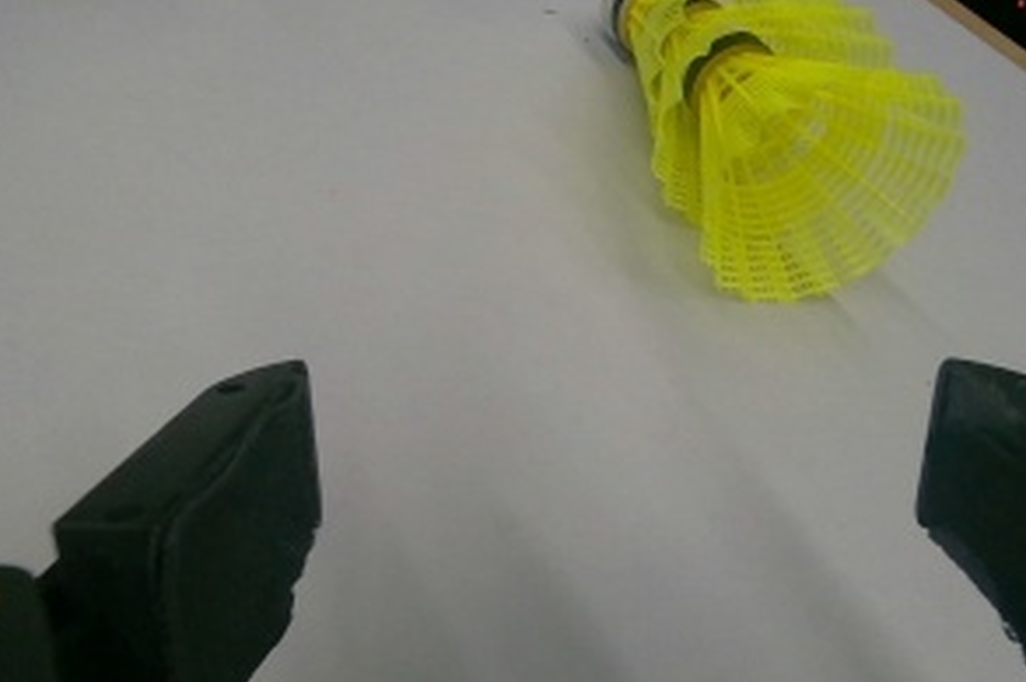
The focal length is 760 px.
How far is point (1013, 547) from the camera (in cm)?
7.9
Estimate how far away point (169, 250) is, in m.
0.158
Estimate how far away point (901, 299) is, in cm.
21.9
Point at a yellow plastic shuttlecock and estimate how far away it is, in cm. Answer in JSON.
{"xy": [807, 141], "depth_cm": 19.6}
